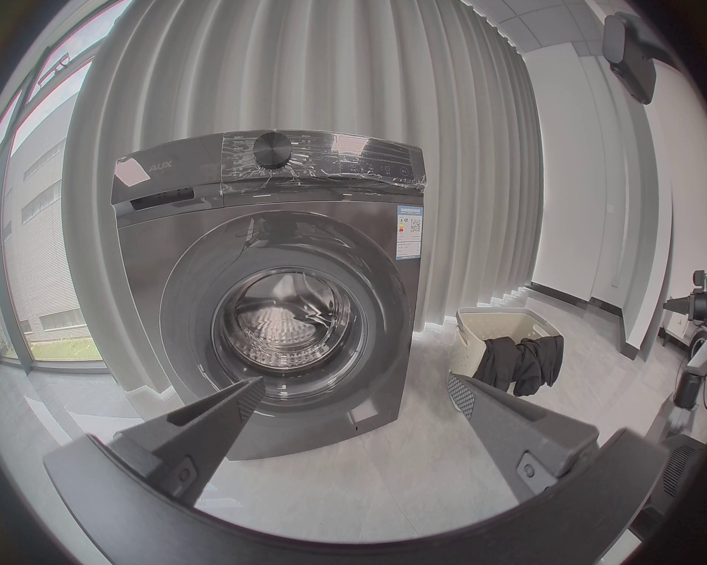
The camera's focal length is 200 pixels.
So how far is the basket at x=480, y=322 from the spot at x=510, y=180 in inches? 51.6 inches
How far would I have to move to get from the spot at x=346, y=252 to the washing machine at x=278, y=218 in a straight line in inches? 4.7 inches
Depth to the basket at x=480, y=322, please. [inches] 28.6 inches
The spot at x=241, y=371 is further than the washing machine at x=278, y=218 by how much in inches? 3.8 inches
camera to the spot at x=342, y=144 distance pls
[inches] 11.4 inches
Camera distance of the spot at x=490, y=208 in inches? 43.5 inches
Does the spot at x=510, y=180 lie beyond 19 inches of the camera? yes
